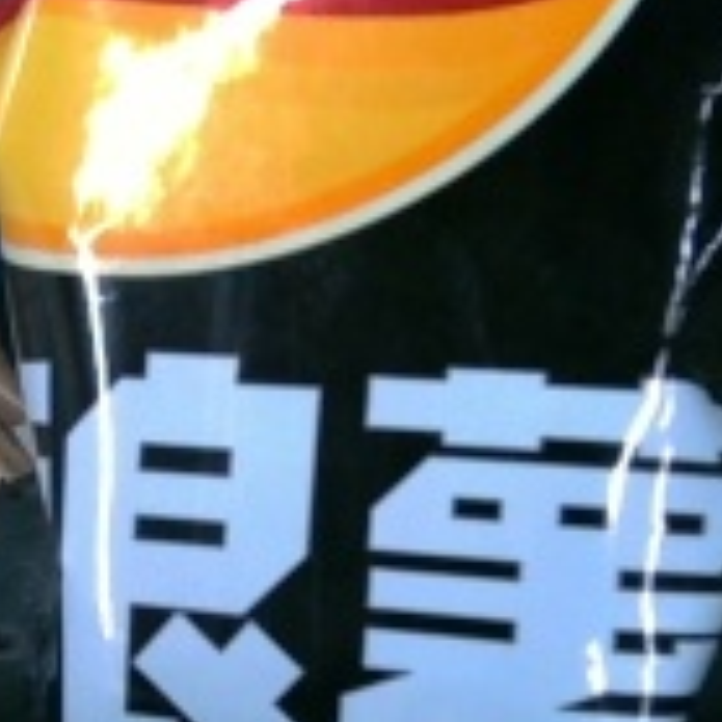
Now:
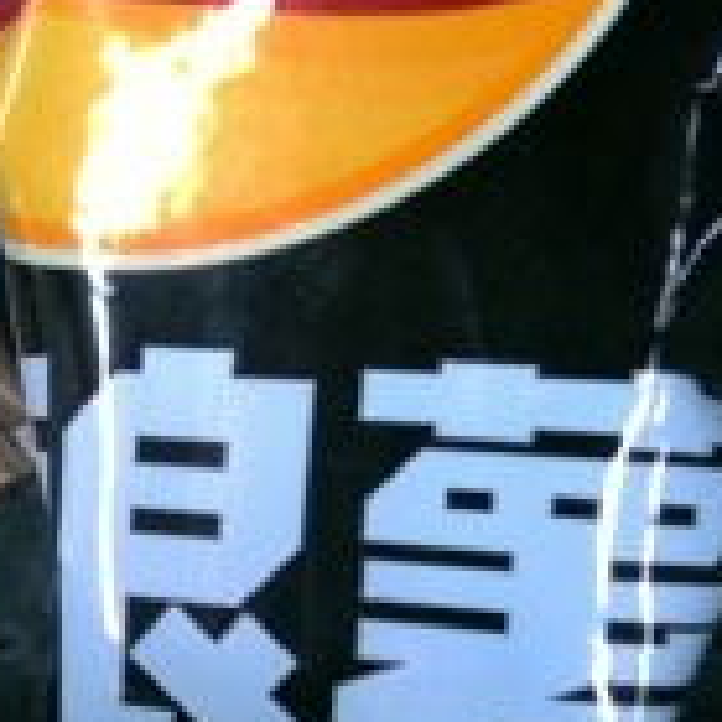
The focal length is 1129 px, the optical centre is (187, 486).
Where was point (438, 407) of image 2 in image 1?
moved
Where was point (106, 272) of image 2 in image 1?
moved
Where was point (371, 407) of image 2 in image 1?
moved
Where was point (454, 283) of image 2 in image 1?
moved
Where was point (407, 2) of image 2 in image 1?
moved
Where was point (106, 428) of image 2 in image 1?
moved
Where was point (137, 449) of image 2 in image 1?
moved
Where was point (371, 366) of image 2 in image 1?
moved
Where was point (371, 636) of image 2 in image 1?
moved
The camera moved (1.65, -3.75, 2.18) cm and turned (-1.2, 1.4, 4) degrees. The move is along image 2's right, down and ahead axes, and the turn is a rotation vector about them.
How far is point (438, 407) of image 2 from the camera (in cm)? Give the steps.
Same point in image 1: it moved, so can't triangulate
Depth by eye ≈ 6.8 cm
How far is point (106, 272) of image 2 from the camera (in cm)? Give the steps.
Same point in image 1: it moved, so can't triangulate
Depth by eye ≈ 7.1 cm
